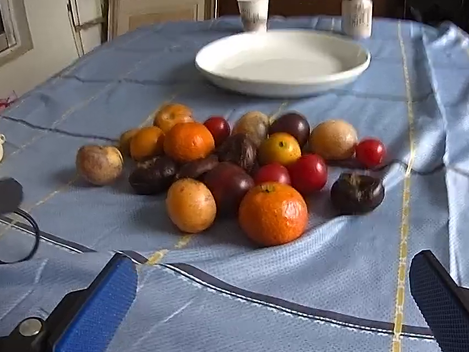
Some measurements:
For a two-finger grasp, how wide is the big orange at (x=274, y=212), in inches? About 1.9 inches, judging by the image.
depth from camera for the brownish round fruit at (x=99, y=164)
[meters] 0.277 meters from the camera.
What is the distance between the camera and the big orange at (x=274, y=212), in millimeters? It's roughly 219 millimeters from the lens.
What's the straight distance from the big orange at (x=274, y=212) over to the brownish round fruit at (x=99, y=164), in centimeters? Roughly 17.1 centimeters in a straight line.
